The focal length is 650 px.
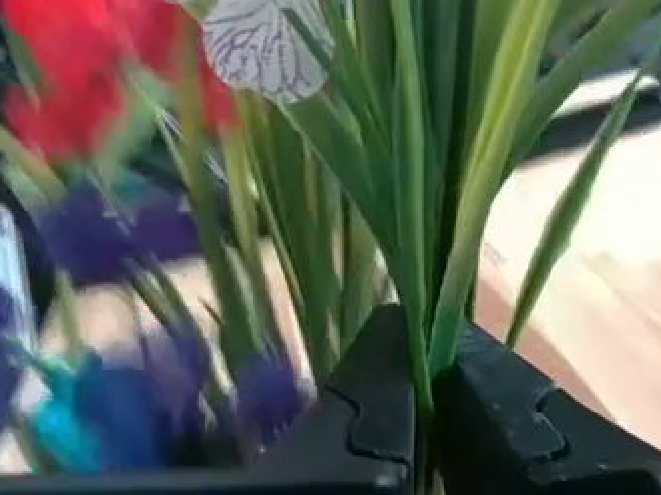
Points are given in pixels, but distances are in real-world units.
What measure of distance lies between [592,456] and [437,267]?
0.131ft

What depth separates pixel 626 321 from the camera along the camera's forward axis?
44.6cm

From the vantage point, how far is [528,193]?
2.103 feet

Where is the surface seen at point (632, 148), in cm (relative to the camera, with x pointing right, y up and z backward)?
(32.5, 10.7, -67.3)

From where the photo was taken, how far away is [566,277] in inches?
19.98

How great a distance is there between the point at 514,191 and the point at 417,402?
0.61 meters

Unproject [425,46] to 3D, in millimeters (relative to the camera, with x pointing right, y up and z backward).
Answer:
(13, 27, -87)

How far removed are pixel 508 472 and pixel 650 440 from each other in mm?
347

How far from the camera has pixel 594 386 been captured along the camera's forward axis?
0.40 metres

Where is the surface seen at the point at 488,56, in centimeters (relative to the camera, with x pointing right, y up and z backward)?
(2.2, 2.6, -8.7)

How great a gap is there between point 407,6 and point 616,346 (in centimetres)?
40.0

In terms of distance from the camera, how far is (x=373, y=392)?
0.07 m

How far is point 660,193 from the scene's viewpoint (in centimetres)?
58.0

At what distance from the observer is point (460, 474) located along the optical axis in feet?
0.27

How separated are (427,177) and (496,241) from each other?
50.9cm

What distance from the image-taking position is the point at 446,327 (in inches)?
3.61

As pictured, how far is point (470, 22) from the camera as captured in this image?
0.282 feet
